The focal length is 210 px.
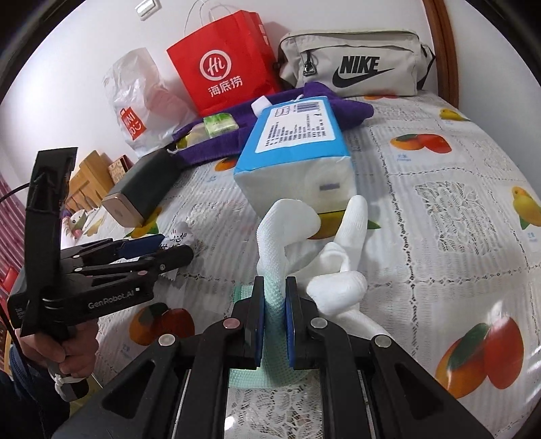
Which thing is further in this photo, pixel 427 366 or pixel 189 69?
pixel 189 69

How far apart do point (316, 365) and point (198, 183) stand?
278mm

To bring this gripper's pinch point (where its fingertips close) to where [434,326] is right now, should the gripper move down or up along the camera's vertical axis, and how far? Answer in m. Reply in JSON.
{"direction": "down", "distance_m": 0.020}

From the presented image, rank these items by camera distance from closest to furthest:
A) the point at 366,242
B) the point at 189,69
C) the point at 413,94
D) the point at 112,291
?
the point at 112,291, the point at 366,242, the point at 413,94, the point at 189,69

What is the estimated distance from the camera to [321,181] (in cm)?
14.8

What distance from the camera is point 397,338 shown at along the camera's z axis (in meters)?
0.09

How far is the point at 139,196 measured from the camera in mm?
252

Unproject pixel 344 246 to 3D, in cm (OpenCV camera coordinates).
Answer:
(4.3, 1.0, 12.4)

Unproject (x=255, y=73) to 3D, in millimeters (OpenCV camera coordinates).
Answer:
(-44, -361, 381)

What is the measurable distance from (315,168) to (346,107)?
0.17 m

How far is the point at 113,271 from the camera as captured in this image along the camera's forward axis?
114 mm

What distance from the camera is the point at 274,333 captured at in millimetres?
98

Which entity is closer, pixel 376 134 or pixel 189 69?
pixel 376 134

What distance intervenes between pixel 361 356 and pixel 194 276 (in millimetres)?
148

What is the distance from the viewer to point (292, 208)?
0.14m

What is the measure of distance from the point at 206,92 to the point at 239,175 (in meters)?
0.45

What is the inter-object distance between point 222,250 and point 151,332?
0.10 meters

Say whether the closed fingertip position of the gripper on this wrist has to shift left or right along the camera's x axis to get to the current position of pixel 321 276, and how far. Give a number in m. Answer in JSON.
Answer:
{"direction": "right", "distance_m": 0.025}

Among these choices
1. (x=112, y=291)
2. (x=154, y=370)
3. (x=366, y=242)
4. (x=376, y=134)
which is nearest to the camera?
(x=154, y=370)

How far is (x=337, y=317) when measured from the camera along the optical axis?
0.10m

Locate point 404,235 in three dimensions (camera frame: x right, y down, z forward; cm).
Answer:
(9.5, 0.4, 13.2)

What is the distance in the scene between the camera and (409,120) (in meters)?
0.24

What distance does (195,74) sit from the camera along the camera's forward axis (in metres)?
0.39

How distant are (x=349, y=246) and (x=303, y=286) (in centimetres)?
4.0

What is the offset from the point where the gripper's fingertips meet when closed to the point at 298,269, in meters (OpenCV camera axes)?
(0.015, -0.009, 0.012)

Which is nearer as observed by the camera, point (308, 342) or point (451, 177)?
point (308, 342)

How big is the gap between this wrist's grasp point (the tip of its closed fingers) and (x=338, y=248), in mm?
46
